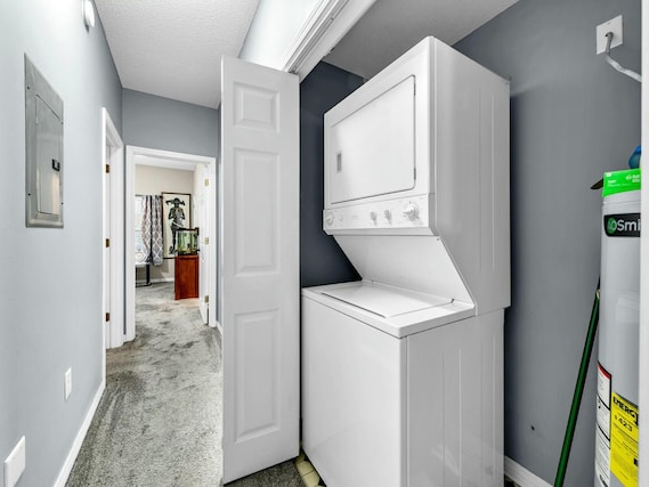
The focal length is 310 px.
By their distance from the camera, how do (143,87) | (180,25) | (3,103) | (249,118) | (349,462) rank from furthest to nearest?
(143,87) → (180,25) → (249,118) → (349,462) → (3,103)

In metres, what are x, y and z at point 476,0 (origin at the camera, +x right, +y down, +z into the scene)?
(0.74, -1.19, 1.56)

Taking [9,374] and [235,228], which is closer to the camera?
[9,374]

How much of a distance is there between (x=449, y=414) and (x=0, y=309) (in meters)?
1.62

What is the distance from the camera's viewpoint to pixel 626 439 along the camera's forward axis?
2.94ft

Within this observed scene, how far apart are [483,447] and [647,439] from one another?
1.33 meters

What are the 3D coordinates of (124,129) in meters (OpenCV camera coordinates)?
(-2.12, -1.21, 3.28)

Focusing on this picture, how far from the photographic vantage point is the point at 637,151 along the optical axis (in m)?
0.98

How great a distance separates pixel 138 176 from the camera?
6763 mm

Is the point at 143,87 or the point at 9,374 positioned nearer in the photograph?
the point at 9,374

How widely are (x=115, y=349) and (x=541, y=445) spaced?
11.7ft

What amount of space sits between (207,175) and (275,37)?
102 inches

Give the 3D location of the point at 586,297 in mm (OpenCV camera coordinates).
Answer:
(1109, 227, 1362)

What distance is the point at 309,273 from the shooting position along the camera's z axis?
75.5 inches

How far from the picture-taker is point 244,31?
2.46m

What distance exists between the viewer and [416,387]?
1132mm

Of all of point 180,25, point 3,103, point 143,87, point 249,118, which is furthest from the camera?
point 143,87

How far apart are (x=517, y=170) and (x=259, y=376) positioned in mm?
1691

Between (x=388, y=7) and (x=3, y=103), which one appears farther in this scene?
(x=388, y=7)

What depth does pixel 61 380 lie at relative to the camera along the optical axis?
1.51 meters

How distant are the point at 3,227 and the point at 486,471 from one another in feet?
6.92

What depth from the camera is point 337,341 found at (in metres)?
1.46

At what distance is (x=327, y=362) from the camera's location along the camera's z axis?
153 cm
